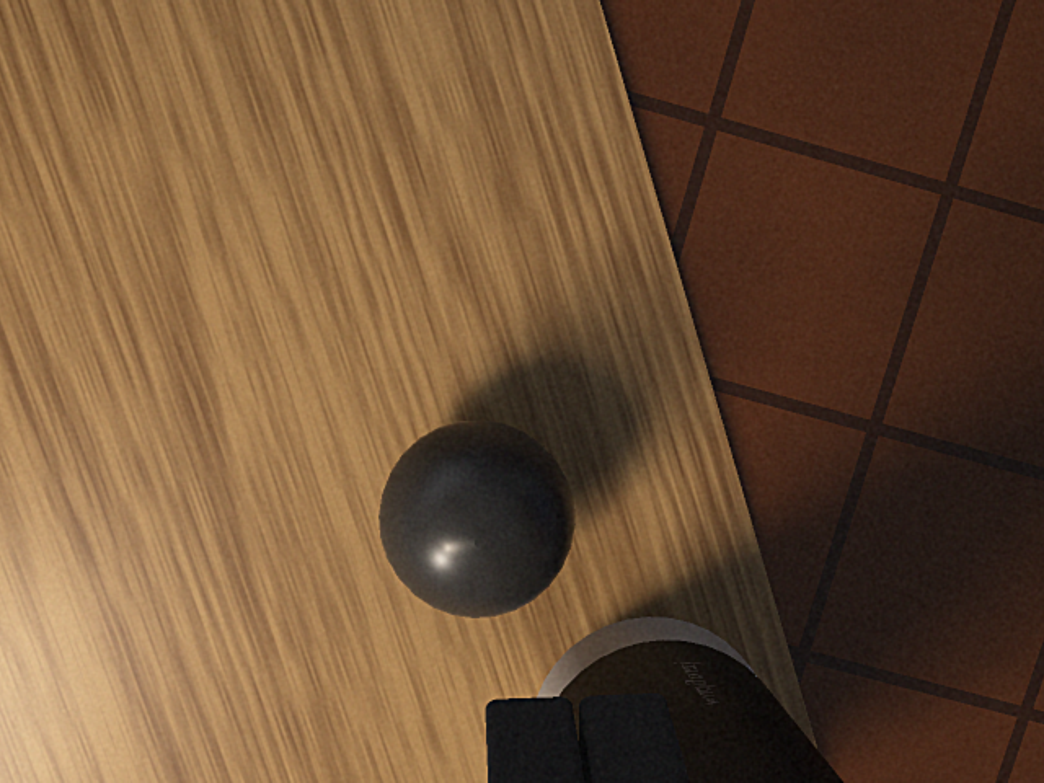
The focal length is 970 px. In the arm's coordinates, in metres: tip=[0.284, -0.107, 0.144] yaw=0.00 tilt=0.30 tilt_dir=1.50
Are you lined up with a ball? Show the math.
Ball: at (477, 519)
Going straight down, the gripper lands at: (525, 558)
Offset right in the image ≈ -0.009 m
Offset up in the image ≈ 0.009 m
Image right, in the arm's axes = (cos(yaw), sin(yaw)) = (cos(0.00), sin(0.00)) = (1.000, 0.000)
Image up, in the arm's axes = (-sin(yaw), cos(yaw)) = (0.000, 1.000)
Move = offset right × image right + offset up × image up = -0.009 × (1.000, 0.000) + 0.009 × (0.000, 1.000) = (-0.009, 0.009) m
New position = tip + move = (0.284, -0.107) + (-0.009, 0.009) = (0.275, -0.098) m
Distance to move = √((-0.009)² + 0.009²) = 0.013 m
Lined up (within 0.02 m)? 0.013 < 0.02, so yes
